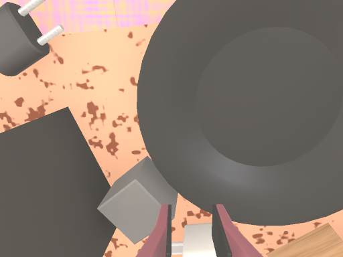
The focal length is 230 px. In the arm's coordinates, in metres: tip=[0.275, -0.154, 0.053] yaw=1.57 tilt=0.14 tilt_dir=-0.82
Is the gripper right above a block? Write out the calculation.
Block: at (138, 200)
Spot straight below the gripper: (192, 199)
Gap right in the picture ≈ -0.033 m
Gap up in the picture ≈ 0.007 m
Picture right, in the arm's axes = (cos(yaw), sin(yaw)) = (cos(1.57), sin(1.57)) = (0.001, 1.000)
Picture up, in the arm's axes = (-sin(yaw), cos(yaw)) = (-1.000, 0.001)
Move = gap right · picture right + gap up · picture up = -0.033 · (0.001, 1.000) + 0.007 · (-1.000, 0.001) = (-0.007, -0.033) m
Goal = tip + move = (0.275, -0.154) + (-0.007, -0.033) = (0.268, -0.187) m
Distance to move = √((-0.007)² + (-0.033)²) = 0.034 m
Lined up (within 0.02 m)? 0.034 ≥ 0.02, so no
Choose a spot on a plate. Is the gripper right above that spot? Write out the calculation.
Plate: at (247, 106)
Spot straight below the gripper: (192, 199)
Gap right in the picture ≈ 0.034 m
Gap up in the picture ≈ 0.059 m
Picture right, in the arm's axes = (cos(yaw), sin(yaw)) = (cos(1.57), sin(1.57)) = (0.001, 1.000)
Picture up, in the arm's axes = (-sin(yaw), cos(yaw)) = (-1.000, 0.001)
Move = gap right · picture right + gap up · picture up = 0.034 · (0.001, 1.000) + 0.059 · (-1.000, 0.001) = (-0.059, 0.034) m
Goal = tip + move = (0.275, -0.154) + (-0.059, 0.034) = (0.216, -0.120) m
Distance to move = √((-0.059)² + 0.034²) = 0.068 m
Lined up (within 0.02 m)? 0.068 ≥ 0.02, so no
